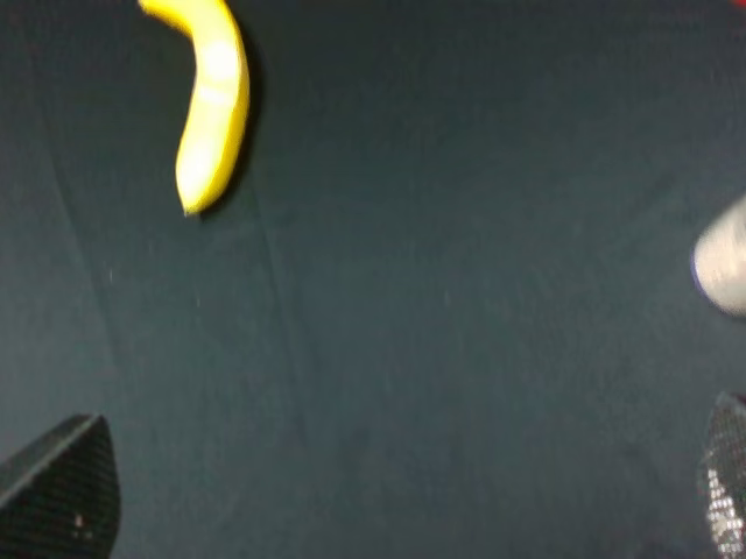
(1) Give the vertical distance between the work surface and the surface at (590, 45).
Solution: about 0.0 centimetres
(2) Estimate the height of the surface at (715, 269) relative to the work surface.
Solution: about 2.9 centimetres
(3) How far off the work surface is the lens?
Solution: about 44.3 centimetres
